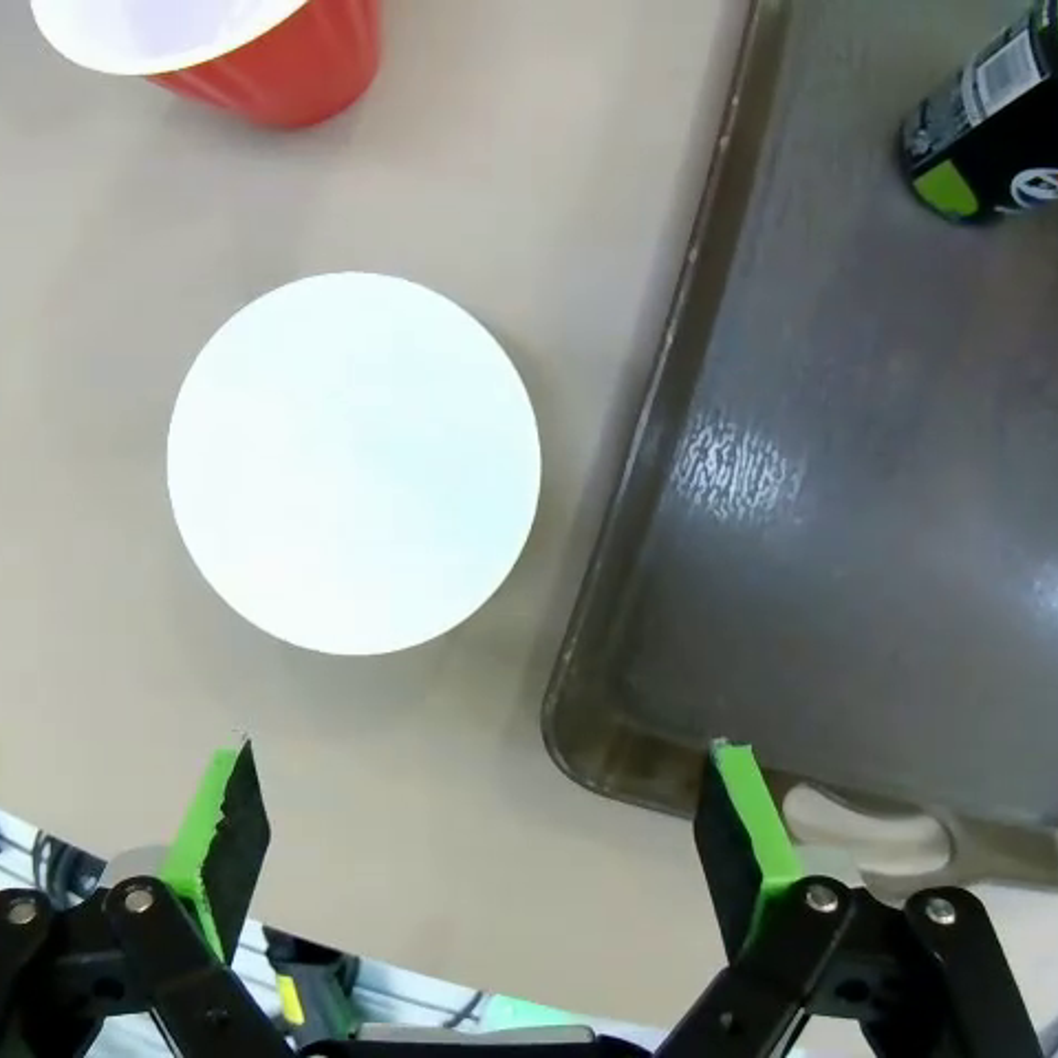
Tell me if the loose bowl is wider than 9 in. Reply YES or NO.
NO
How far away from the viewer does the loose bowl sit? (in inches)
8.9 in
